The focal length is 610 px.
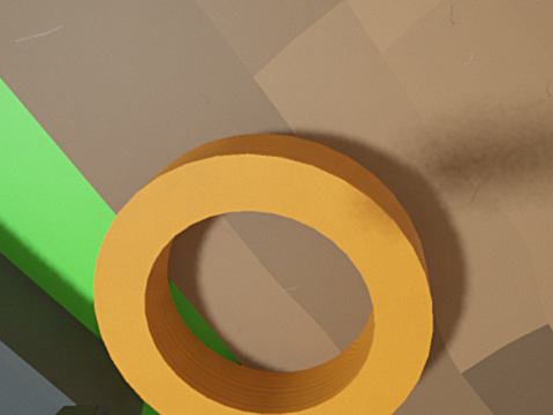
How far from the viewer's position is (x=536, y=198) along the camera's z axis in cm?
19.4

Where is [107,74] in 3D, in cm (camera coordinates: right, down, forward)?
(-5.6, -4.4, 20.2)

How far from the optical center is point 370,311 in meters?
0.22

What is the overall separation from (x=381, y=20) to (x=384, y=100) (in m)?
0.02

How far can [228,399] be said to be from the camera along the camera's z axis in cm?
21.7

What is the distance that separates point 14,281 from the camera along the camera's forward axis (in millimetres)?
231

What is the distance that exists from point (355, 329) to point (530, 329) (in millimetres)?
60

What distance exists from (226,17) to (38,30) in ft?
0.21

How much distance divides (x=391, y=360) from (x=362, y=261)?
36mm

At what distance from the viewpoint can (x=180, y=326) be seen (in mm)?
229

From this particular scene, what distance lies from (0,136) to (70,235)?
0.141ft

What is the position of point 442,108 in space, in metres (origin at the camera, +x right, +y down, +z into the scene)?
(0.051, -0.030, 0.189)

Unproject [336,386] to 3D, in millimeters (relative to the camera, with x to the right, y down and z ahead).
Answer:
(21, 61, 209)

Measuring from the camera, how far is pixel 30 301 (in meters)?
0.23

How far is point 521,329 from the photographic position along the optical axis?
0.21m

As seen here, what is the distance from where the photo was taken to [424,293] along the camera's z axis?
0.19 metres

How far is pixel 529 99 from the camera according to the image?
0.603ft
